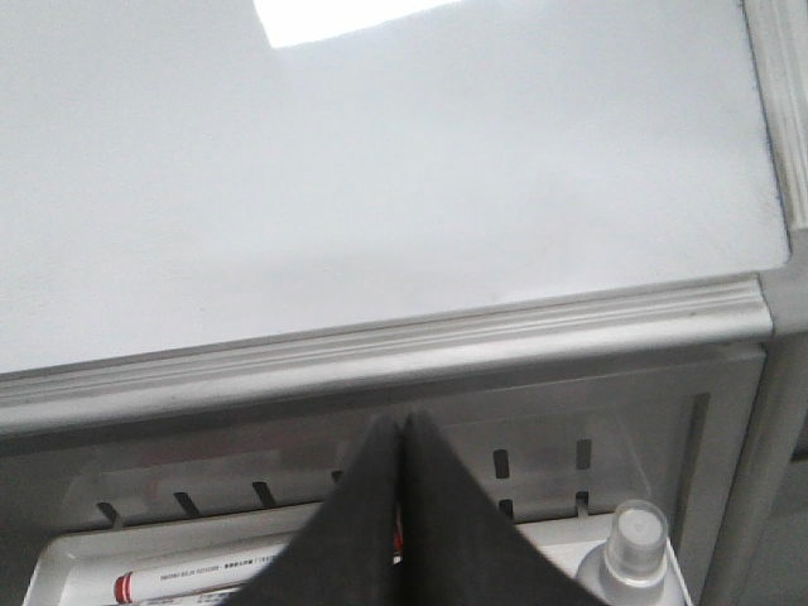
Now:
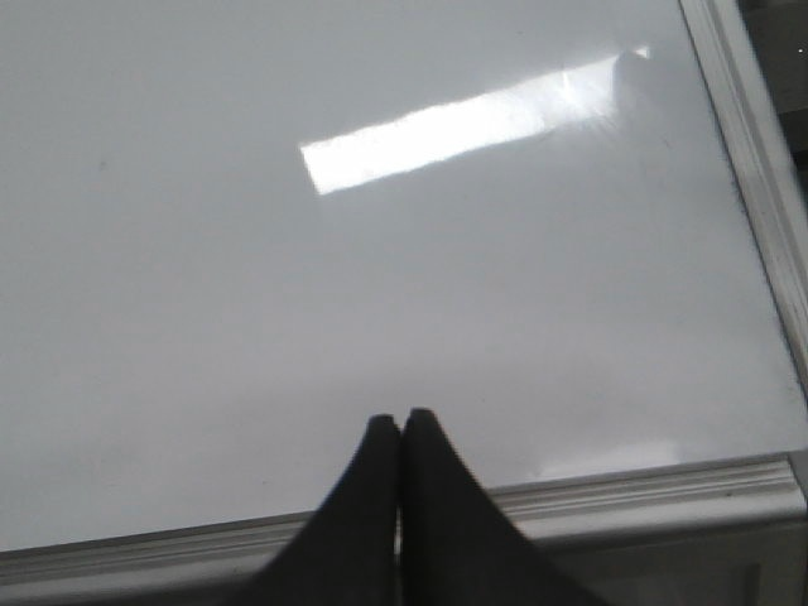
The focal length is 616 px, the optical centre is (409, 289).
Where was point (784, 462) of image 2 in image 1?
[753, 281]
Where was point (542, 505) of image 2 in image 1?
[499, 328]
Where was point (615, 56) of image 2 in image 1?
out of view
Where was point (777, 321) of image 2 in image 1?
[763, 132]
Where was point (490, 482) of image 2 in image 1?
[446, 309]
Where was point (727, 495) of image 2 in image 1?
[691, 314]
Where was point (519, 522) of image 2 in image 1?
[473, 344]
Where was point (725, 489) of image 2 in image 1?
[689, 308]
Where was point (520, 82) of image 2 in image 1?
out of view
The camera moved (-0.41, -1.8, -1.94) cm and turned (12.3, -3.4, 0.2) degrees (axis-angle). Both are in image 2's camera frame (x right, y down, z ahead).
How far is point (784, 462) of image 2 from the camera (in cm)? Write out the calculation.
Same point in image 1: (753, 281)
Lens distortion: small
Without the rotation = (753, 281) rotated by (-12.3, 3.4, -0.2) degrees = (811, 416)
Shift in y = 416 - 462 = -46 px
Pixels from centre = 416 - 289 = 127 px
Depth = (focal length * move down - pixels from centre * move ahead) / shift = (616 * (-1.8) - 127 * (-1.94)) / (-46) = (-1108.8 - (-246.38)) / (-46) = -862.42 / (-46) = 18.7 cm
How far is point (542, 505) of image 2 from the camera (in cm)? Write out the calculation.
Same point in image 1: (499, 328)
Lens distortion: small
Without the rotation = (499, 328) rotated by (-12.3, 3.4, -0.2) degrees = (541, 466)
Shift in y = 466 - 505 = -39 px
Pixels from centre = 466 - 289 = 177 px
Depth = (focal length * move down - pixels from centre * move ahead) / shift = (616 * (-1.8) - 177 * (-1.94)) / (-39) = (-1108.8 - (-343.38)) / (-39) = -765.42 / (-39) = 19.6 cm
